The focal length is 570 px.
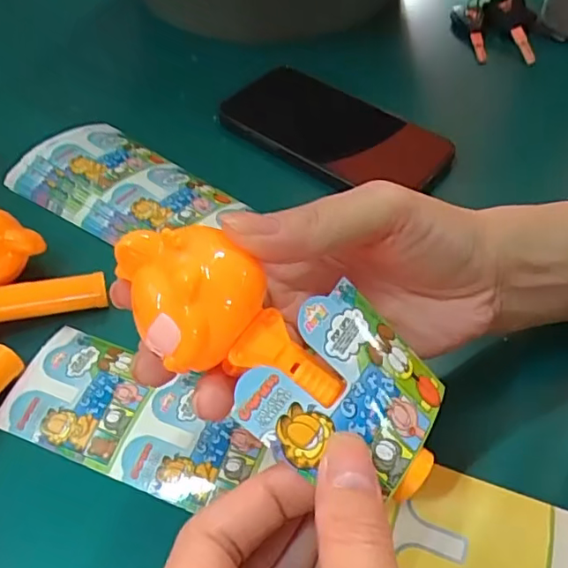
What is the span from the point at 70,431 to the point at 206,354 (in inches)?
5.22

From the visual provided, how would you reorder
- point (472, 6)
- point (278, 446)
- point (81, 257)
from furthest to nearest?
point (472, 6), point (81, 257), point (278, 446)

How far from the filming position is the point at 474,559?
23.8 centimetres

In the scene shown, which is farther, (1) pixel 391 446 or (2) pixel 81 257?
(2) pixel 81 257

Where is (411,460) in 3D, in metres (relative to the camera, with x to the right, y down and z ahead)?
(0.040, 0.055, 0.178)

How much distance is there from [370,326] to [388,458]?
42mm

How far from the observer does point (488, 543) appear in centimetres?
24.2

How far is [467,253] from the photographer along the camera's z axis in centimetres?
21.3

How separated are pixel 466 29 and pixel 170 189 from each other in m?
0.314

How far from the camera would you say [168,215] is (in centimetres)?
34.9

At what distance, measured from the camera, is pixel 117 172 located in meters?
0.373

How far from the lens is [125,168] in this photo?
0.376 metres

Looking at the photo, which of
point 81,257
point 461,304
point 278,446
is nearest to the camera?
point 278,446

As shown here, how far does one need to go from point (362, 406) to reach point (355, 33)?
0.453 meters

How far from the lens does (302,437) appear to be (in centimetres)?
17.0

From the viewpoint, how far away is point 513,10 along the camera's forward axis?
1.596 feet

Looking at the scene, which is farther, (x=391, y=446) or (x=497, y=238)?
(x=497, y=238)

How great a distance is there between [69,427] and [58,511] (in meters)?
0.040

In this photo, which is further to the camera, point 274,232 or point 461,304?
point 461,304

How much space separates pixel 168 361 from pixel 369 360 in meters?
0.064

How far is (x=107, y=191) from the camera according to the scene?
1.186 ft

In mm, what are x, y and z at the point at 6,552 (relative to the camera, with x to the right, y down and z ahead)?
(-126, 122, 260)

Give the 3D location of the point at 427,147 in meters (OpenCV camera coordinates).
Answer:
(0.102, -0.097, 0.407)
